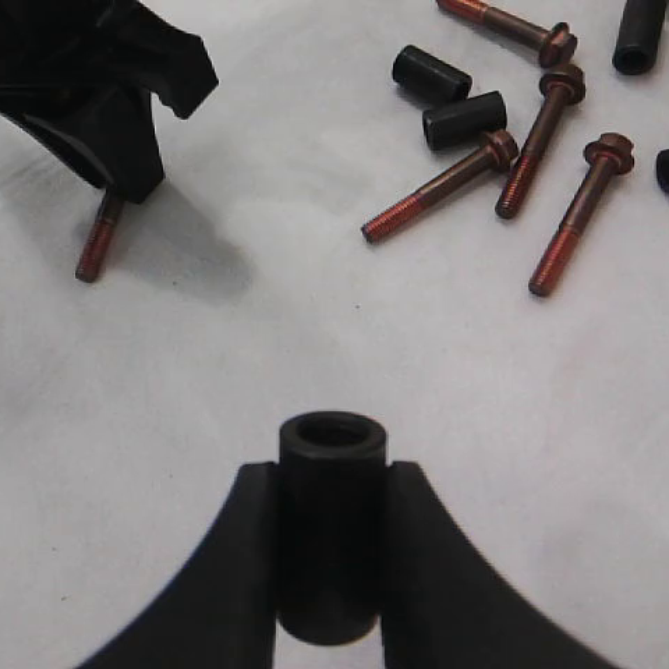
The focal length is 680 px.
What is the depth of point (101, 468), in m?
0.271
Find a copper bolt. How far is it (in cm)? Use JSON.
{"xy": [563, 89], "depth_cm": 29.6}
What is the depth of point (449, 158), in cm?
30.6
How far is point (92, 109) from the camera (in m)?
0.249
